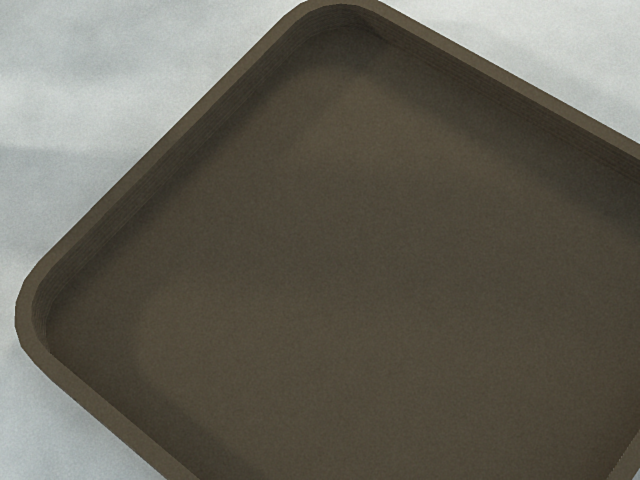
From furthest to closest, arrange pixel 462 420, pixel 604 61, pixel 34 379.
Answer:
pixel 604 61 > pixel 34 379 > pixel 462 420

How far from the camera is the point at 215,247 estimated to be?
42.2 cm

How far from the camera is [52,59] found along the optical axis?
1.588 feet

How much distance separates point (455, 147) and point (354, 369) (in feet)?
0.38

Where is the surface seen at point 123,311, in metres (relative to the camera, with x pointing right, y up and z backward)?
(-0.085, -0.031, -0.411)

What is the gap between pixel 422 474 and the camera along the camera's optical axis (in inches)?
14.49

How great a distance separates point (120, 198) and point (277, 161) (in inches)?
2.92

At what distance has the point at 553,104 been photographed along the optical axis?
42.1 centimetres

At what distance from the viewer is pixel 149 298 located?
0.41 metres

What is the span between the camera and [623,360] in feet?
1.25

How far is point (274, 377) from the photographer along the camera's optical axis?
1.285 feet

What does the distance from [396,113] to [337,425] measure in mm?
153

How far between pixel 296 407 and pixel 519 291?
10.6 centimetres

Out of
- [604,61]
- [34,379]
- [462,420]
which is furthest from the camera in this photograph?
[604,61]

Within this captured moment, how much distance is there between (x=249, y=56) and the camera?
0.45 meters

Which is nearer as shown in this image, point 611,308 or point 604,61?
point 611,308

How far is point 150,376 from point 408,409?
0.355 ft

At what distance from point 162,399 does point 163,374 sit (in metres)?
0.01

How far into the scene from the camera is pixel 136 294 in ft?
1.36

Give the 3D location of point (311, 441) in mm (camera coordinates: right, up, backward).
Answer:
(-3, -80, -378)

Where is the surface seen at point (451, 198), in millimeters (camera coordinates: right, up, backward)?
(59, 19, -424)

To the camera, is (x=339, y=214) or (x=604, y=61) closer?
(x=339, y=214)
